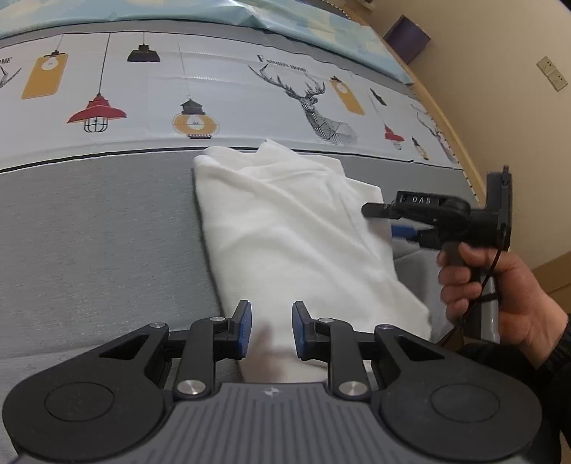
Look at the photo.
<question>Between the bed cover located at column 89, row 230 and the surface at column 389, row 158, how much farther out is the latter? [centimetres] Digits only.</question>
<answer>34.5</answer>
<question>The surface at column 85, row 360 is how far from the camera? [centimetres] Digits only.</question>
<answer>5.7</answer>
<question>Is it the surface at column 473, row 271 or the surface at column 106, row 270 that's farther from the camera?</question>
<answer>surface at column 473, row 271</answer>
<question>Looking at this photo, what's the depth of the surface at column 162, row 114? [centimetres] Digits only.</question>
<answer>32.0</answer>
<question>From the bed cover located at column 89, row 230, how far is the surface at column 473, row 271? [centimetres] Digits only.</question>
<answer>41.3</answer>
<question>Depth reading at the surface at column 141, row 47? [centimetres] Digits only.</question>
<answer>35.5</answer>
